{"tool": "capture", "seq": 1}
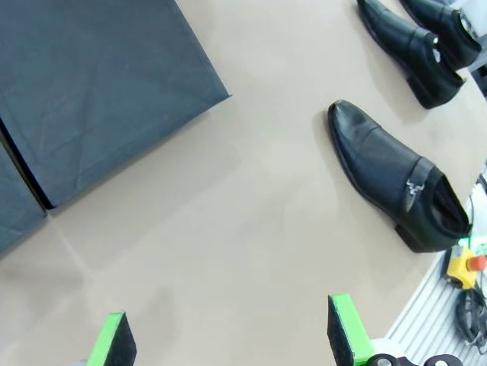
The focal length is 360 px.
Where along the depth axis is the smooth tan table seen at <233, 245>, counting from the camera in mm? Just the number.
402
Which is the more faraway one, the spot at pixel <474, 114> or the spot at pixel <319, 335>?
spot at pixel <474, 114>
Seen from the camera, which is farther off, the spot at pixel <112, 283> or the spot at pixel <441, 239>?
spot at pixel <441, 239>
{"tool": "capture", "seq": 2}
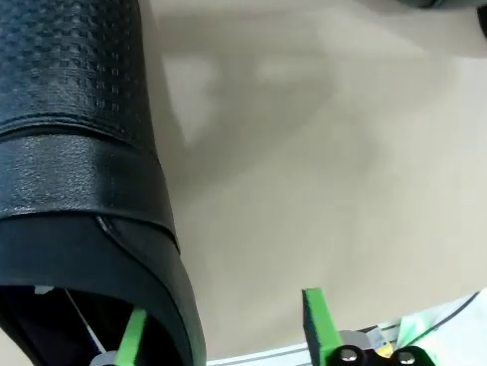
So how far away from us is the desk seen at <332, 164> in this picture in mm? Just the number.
190
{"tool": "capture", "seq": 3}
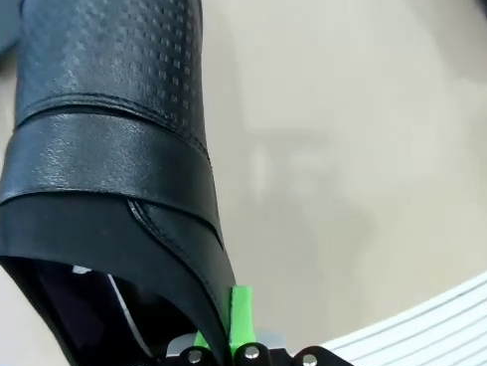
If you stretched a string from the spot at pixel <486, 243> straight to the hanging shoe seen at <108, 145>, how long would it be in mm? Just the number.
380
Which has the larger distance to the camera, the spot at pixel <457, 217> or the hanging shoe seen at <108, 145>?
spot at pixel <457, 217>
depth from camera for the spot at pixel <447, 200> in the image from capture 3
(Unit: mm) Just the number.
319
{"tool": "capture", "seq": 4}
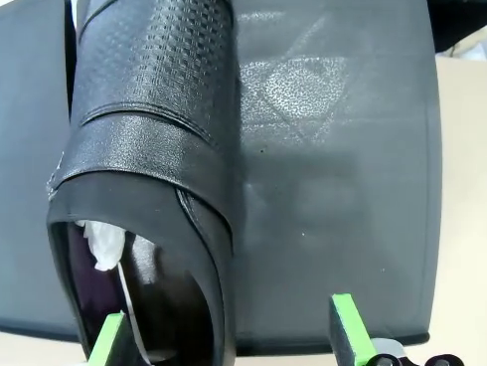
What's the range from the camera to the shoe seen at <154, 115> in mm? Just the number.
122
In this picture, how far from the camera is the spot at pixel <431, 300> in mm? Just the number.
202
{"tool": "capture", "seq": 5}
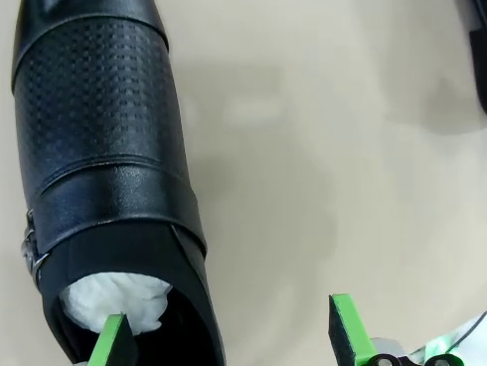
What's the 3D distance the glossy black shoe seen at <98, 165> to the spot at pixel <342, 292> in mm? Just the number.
191
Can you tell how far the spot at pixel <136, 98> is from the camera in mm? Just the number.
139
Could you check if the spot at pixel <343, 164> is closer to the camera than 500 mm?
Yep
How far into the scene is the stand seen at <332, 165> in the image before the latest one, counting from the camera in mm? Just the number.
198
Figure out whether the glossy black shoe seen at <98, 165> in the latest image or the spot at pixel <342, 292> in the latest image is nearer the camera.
glossy black shoe seen at <98, 165> in the latest image
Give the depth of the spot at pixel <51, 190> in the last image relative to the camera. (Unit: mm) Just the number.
125
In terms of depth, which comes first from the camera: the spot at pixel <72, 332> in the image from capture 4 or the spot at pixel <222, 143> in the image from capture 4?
spot at pixel <222, 143> in the image from capture 4
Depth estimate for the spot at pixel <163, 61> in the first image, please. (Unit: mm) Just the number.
341
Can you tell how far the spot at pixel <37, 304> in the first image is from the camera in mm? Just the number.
297
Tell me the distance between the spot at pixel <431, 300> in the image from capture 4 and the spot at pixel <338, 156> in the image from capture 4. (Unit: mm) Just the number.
112
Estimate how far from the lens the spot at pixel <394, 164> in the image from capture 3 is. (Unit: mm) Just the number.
321
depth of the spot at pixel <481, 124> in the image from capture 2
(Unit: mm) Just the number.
197
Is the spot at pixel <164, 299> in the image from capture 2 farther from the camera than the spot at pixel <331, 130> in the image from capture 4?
Nope
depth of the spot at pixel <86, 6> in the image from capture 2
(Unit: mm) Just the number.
107
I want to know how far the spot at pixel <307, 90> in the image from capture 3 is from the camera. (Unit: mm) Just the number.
320
